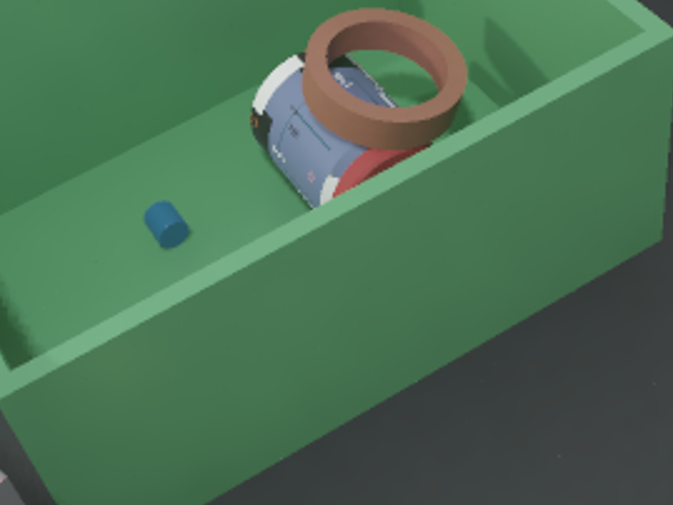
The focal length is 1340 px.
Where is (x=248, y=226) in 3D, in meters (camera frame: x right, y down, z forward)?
(-0.059, -0.018, 0.894)

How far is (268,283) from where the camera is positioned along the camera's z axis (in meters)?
0.67

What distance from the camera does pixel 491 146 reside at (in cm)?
69.3

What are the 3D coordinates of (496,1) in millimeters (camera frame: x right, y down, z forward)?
(102, -161, 859)

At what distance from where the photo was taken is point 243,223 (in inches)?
35.30

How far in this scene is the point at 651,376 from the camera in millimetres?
780

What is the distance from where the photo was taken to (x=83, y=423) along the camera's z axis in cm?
66.2

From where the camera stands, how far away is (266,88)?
868mm

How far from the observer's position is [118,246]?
2.948 feet

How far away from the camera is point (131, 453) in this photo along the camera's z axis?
0.70m

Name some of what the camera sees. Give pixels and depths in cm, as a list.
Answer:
- cylinder (166, 223): 87.5 cm
